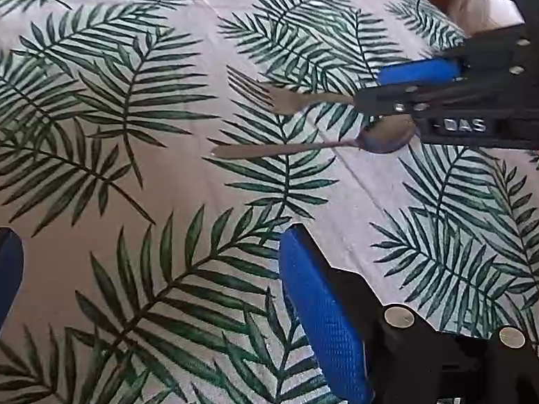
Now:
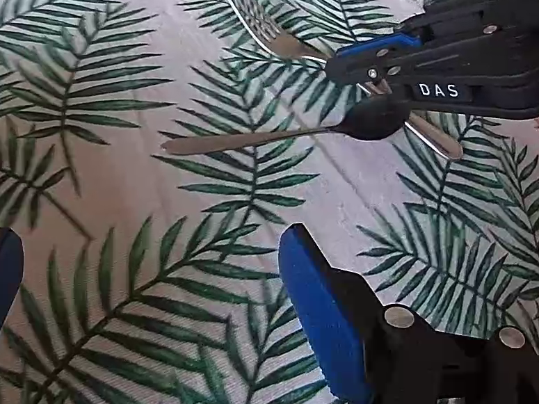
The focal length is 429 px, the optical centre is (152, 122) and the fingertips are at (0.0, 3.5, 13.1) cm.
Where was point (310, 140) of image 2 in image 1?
[331, 152]
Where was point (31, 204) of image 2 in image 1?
[100, 193]
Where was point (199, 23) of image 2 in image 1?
[238, 50]
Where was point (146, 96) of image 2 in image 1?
[195, 108]
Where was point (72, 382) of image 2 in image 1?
[138, 340]
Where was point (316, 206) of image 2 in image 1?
[336, 205]
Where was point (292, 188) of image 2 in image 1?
[317, 190]
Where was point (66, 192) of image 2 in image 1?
[131, 184]
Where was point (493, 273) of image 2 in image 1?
[484, 269]
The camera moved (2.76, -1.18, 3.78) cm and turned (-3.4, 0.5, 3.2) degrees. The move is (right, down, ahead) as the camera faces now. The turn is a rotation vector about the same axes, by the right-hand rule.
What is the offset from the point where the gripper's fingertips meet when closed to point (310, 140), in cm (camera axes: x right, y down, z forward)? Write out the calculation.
Match in image 1: (331, 152)
Lens distortion: noticeable, but triangulation still works here
With the camera's turn undone = (331, 152) rotated by (3.4, -0.5, -3.2) degrees = (327, 117)
Shift in y = 117 - 140 = -23 px
Pixels from centre = 117 - 122 = -5 px
Depth = (focal length × move down - pixels from centre × move ahead) / shift = (429 × (-1.18) - (-5) × 3.78) / (-23) = (-506.22 - (-18.9)) / (-23) = -487.32 / (-23) = 21.2 cm
Right of the camera ≈ 8.2 cm
Down from the camera ≈ 1.0 cm
Offset = (right, down, depth) - fingertips = (8.2, 1.0, 21.2) - (0.0, 3.5, 13.1) = (8.2, -2.5, 8.1) cm
Is that point where the fingertips would close? no
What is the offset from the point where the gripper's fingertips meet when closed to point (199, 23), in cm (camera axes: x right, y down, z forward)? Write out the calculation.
Match in image 1: (238, 50)
Lens distortion: small
With the camera's turn undone = (238, 50) rotated by (3.4, -0.5, -3.2) degrees = (230, 19)
Shift in x = 230 - 199 = 31 px
Pixels from centre = 230 - 152 = 78 px
Depth = (focal length × move right - pixels from centre × move ahead) / shift = (429 × 2.76 - 78 × 3.78) / 31 = (1184.04 - 294.84) / 31 = 889.2 / 31 = 28.7 cm
Right of the camera = (x - centre x) × depth / focal length = (199 - 152) × 28.7 / 429 = 3.1 cm
Down from the camera = (y - centre y) × depth / focal length = (23 - 122) × 28.7 / 429 = -6.6 cm
Offset = (right, down, depth) - fingertips = (3.1, -6.6, 28.7) - (0.0, 3.5, 13.1) = (3.1, -10.1, 15.6) cm
Is that point where the fingertips would close? no
